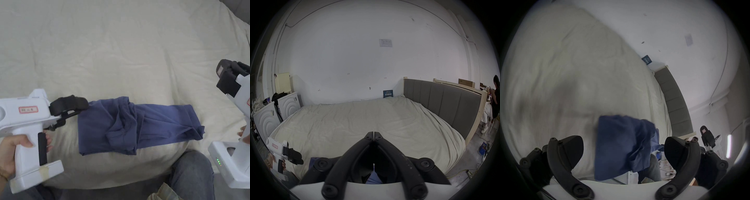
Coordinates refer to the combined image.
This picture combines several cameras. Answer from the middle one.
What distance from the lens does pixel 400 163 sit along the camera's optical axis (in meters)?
0.043

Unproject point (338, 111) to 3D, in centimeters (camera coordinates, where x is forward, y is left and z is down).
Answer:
(81.1, 43.4, 14.2)

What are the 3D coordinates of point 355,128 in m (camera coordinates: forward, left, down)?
(0.519, 0.145, 0.215)

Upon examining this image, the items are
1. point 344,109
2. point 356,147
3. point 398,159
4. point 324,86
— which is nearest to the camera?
point 398,159

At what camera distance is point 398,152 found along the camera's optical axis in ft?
0.186

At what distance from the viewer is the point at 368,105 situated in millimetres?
959

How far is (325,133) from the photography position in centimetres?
44.4

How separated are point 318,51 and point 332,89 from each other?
82.3 cm

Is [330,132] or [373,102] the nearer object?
[330,132]

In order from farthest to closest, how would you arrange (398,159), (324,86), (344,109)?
(324,86)
(344,109)
(398,159)

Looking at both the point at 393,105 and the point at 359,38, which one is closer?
the point at 393,105

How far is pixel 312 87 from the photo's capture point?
3.647ft

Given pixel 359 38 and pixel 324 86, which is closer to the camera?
pixel 359 38

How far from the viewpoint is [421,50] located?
1.097 metres

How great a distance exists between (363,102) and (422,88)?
0.832 meters

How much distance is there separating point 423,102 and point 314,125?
112.6cm

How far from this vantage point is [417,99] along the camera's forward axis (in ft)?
2.647

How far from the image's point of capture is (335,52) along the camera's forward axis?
3.259ft

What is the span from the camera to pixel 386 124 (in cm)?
55.0

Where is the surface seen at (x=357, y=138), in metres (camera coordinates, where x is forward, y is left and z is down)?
(0.428, 0.111, 0.248)

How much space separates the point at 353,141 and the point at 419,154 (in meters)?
0.387

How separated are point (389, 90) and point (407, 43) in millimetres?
1008

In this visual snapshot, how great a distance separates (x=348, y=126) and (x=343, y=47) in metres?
1.229
